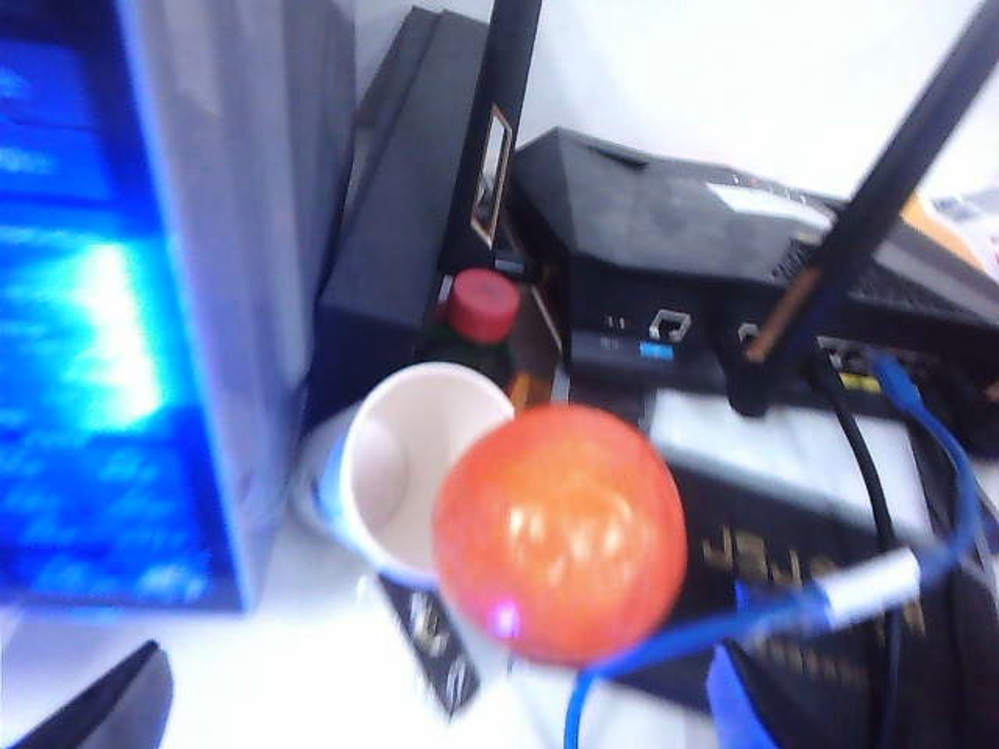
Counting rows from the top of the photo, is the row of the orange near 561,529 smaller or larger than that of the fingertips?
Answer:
smaller
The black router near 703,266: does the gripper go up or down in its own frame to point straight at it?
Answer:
down
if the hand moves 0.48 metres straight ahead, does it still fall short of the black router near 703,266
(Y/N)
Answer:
N
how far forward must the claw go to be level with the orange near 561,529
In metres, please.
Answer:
0.075 metres
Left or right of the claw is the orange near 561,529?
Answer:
right
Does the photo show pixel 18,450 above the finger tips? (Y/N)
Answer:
Y
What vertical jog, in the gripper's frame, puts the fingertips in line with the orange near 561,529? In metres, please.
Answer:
down by 0.051 metres
